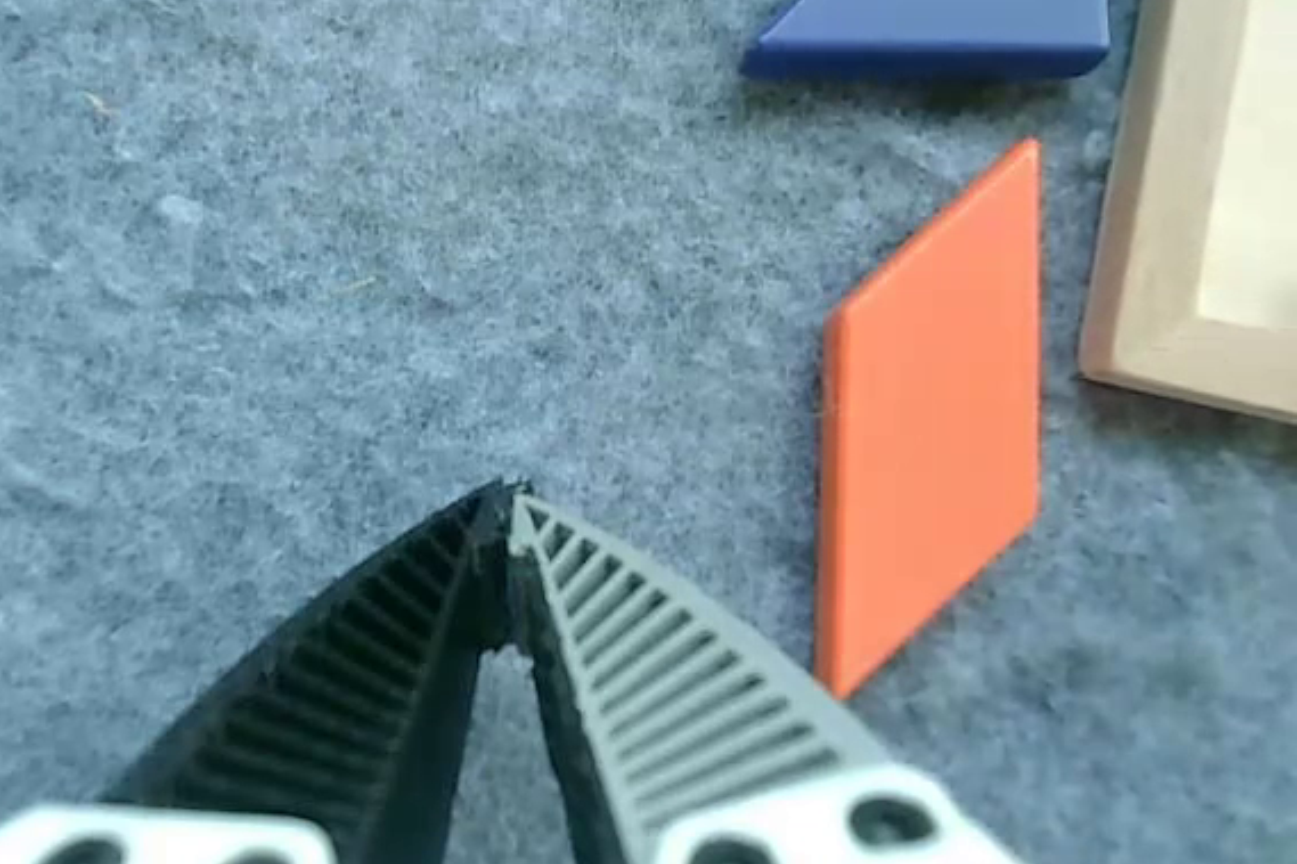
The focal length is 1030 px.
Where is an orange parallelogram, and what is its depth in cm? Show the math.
Position in the image: (928, 441)
Edge pixels: (823, 414), (1037, 421)
Apparent span = √((1037 - 823)² + (421 - 414)²) = 214 px
Actual span ≈ 2.6 cm
Distance from the camera = focal length × actual span / apparent span = 1030 × 2.6 / 214 = 12.5 cm
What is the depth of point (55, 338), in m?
0.135
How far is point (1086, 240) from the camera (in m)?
0.138
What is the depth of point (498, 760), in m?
0.132
